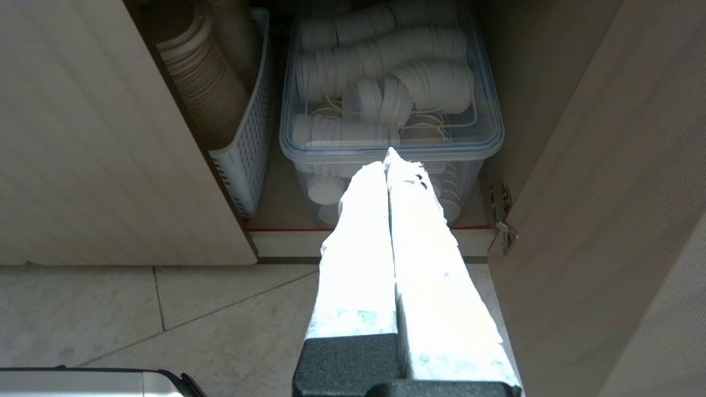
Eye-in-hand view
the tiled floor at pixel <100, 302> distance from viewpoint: 76.8 centimeters
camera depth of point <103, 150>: 47.6 centimeters
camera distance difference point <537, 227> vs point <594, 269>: 11.8 centimeters
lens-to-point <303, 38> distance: 68.4 centimeters
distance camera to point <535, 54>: 49.8 centimeters
